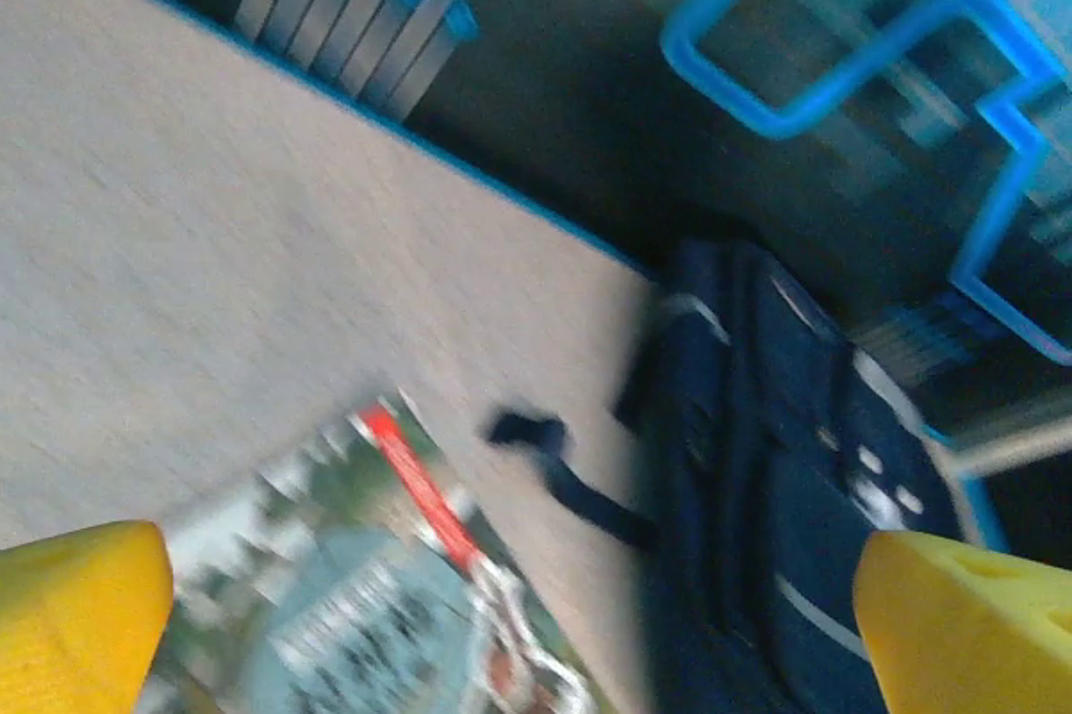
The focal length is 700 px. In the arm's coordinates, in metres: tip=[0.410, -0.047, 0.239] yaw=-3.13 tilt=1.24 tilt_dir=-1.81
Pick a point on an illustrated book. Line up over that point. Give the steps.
Illustrated book: pixel (359, 632)
Where the gripper would land: below the picture
Error right in the picture: about 0.078 m
Error up in the picture: about 0.047 m
Picture right, in the arm's axes = (cos(yaw), sin(yaw)) = (cos(-3.13), sin(-3.13)) = (-1.000, -0.012)
Picture up, in the arm's axes = (-sin(yaw), cos(yaw)) = (0.012, -1.000)
Move = error right * picture right + error up * picture up = 0.078 * (-1.000, -0.012) + 0.047 * (0.012, -1.000) = (-0.077, -0.048) m
Goal = tip + move = (0.410, -0.047) + (-0.077, -0.048) = (0.333, -0.095) m
Distance to move = sqrt((-0.077)^2 + (-0.048)^2) = 0.091 m
Already lined up (within 0.02 m)? 0.091 >= 0.02, so no
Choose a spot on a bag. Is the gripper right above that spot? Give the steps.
Bag: pixel (787, 454)
Where the gripper would land: below the picture
Error right in the picture: about 0.324 m
Error up in the picture: about 0.180 m
Picture right, in the arm's axes = (cos(yaw), sin(yaw)) = (cos(-3.13), sin(-3.13)) = (-1.000, -0.012)
Picture up, in the arm's axes = (-sin(yaw), cos(yaw)) = (0.012, -1.000)
Move = error right * picture right + error up * picture up = 0.324 * (-1.000, -0.012) + 0.180 * (0.012, -1.000) = (-0.322, -0.184) m
Goal = tip + move = (0.410, -0.047) + (-0.322, -0.184) = (0.088, -0.231) m
Distance to move = sqrt((-0.322)^2 + (-0.184)^2) = 0.371 m
Lined up (within 0.02 m)? 0.371 >= 0.02, so no
